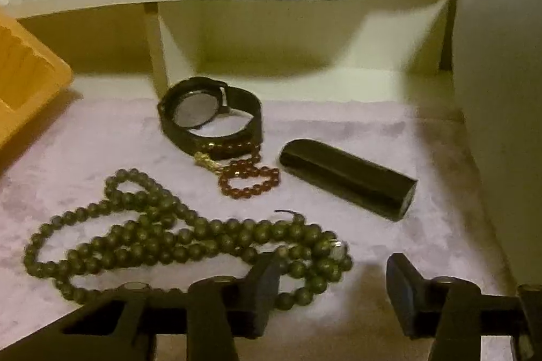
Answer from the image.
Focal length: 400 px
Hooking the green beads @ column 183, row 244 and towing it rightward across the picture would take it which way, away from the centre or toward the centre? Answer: toward the centre
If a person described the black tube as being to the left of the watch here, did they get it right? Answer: no
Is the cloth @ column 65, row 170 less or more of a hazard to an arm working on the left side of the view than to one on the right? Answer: more
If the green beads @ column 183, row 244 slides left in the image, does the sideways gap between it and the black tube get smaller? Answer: no
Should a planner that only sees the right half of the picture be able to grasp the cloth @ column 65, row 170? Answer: no
